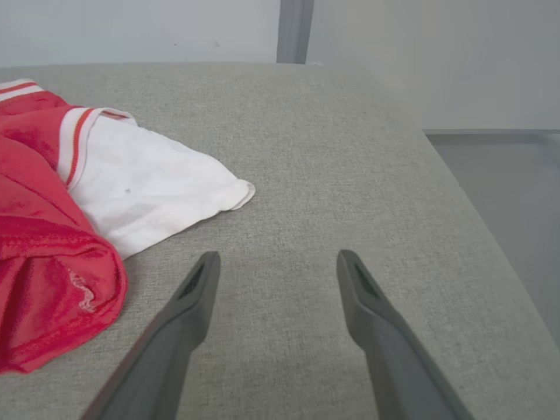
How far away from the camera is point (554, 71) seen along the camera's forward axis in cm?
68.1

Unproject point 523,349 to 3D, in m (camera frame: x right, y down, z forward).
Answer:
(0.147, 0.084, 0.172)

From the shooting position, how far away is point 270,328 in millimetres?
154

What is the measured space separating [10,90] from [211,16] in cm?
31.2

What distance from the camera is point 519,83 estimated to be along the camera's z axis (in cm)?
69.9

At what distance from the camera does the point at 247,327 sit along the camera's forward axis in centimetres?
15.3

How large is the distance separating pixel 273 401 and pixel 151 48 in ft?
1.67

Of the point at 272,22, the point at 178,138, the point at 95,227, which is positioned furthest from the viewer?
the point at 272,22

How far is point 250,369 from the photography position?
142 millimetres

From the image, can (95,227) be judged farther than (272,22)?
No

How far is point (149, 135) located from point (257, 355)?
157 mm

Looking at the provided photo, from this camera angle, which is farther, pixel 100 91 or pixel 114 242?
pixel 100 91

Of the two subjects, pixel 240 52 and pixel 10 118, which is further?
pixel 240 52

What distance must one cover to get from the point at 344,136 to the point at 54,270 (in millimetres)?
240

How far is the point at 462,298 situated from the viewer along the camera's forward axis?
0.603 feet

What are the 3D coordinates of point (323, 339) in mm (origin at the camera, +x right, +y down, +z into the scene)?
(23, 70, 155)

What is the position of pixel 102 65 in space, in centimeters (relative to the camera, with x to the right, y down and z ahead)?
(-19.3, -15.8, 30.1)

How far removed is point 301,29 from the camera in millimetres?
493

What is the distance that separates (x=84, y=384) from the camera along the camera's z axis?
12.9 cm

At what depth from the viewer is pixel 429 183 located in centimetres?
24.8

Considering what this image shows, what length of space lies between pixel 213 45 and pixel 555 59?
2.581ft

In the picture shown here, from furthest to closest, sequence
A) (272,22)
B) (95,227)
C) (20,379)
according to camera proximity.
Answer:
(272,22) → (95,227) → (20,379)

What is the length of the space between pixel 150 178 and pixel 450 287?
8.24 inches
